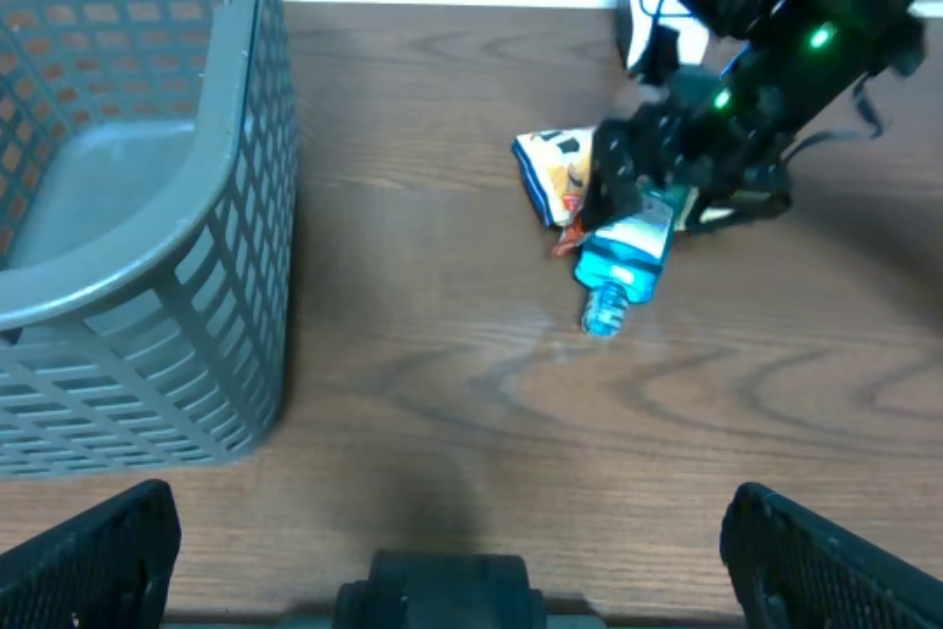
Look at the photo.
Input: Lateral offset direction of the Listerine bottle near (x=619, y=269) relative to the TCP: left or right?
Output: My answer: right.
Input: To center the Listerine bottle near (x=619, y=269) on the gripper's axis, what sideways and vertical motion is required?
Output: Go 14.5 cm right and 10.3 cm down.
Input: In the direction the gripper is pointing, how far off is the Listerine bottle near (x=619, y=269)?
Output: Estimated 37.2 cm.
